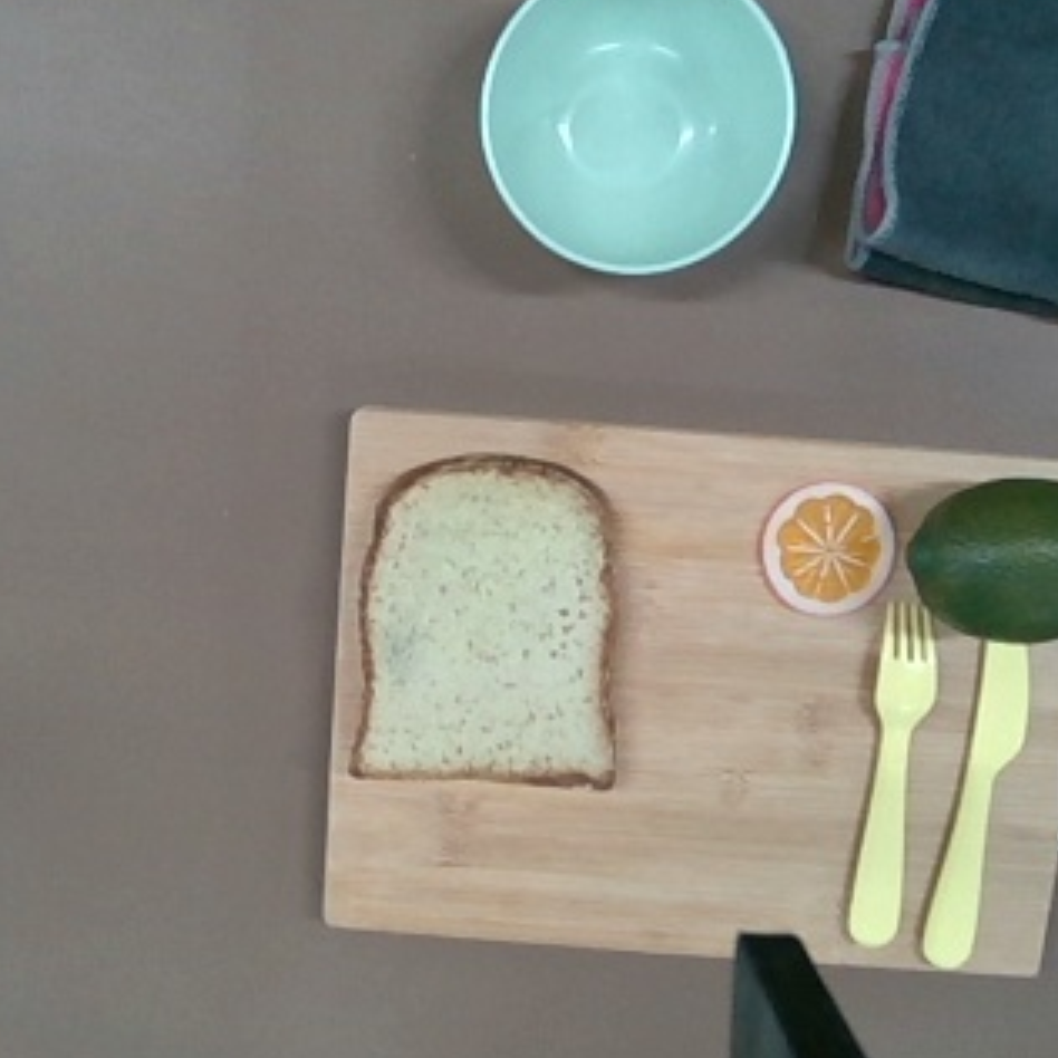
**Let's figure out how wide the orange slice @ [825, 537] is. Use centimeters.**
5.7cm

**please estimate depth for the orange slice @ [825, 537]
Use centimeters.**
55.3cm

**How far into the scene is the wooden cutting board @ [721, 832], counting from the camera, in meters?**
0.580m

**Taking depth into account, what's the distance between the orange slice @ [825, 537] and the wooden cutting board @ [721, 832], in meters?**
0.141m

